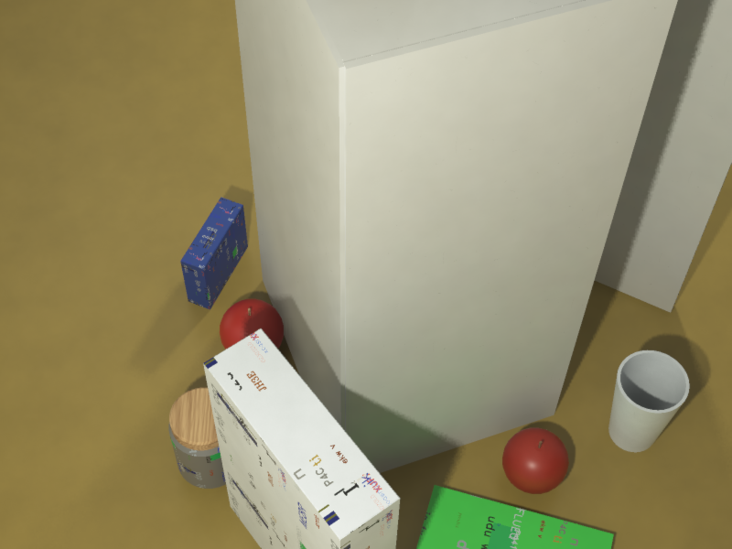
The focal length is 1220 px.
Q1. camera to the point at [269, 12] distance pls
(Unit: centimeters) Format: JSON
A1. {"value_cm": 85.8}

Q2. What's the depth to the cup seen at [650, 391]? (Unit: centimeters) Format: JSON
A2. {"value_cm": 118.8}

Q3. For this image, determine the depth of the jar seen at [196, 439]. (Unit: centimeters) Format: JSON
A3. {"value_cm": 109.4}

Q4. Work out how much farther the point at [651, 267] lies from the camera than the box seen at [293, 457] does. (Unit: centimeters) Format: JSON
A4. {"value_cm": 35.6}

